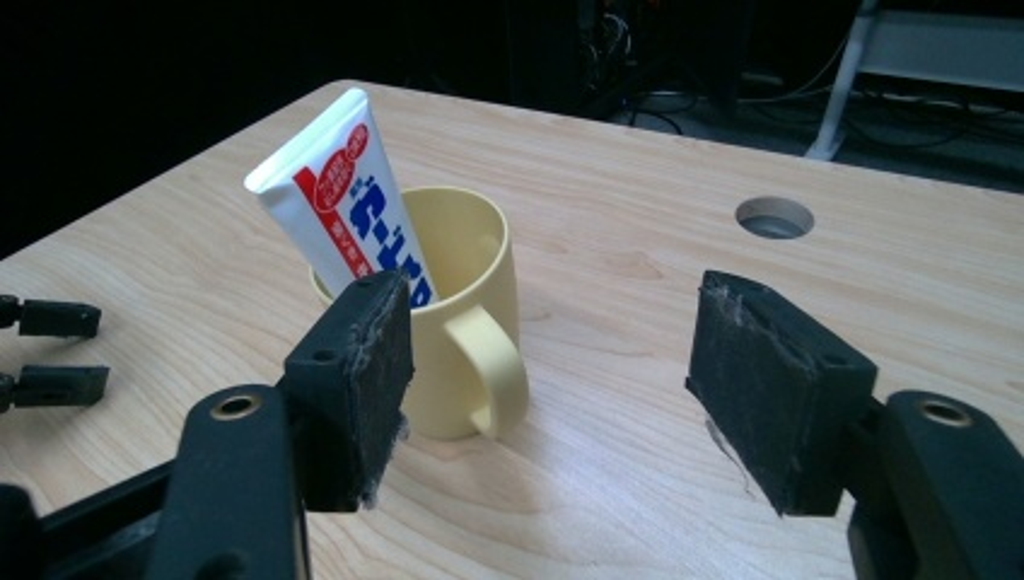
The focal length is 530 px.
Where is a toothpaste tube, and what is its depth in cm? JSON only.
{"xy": [324, 187], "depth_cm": 17.8}
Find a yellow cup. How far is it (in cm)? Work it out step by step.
Location: (467, 397)
Edge pixels: (466, 192), (466, 436)
Apparent size = 436 − 192 = 244 px
Actual size ≈ 11.9 cm
Depth = focal length × actual size ÷ apparent size = 530 × 11.9 ÷ 244 = 25.8 cm
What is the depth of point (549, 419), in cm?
26.8
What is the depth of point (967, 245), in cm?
31.7
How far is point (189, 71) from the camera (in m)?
1.014
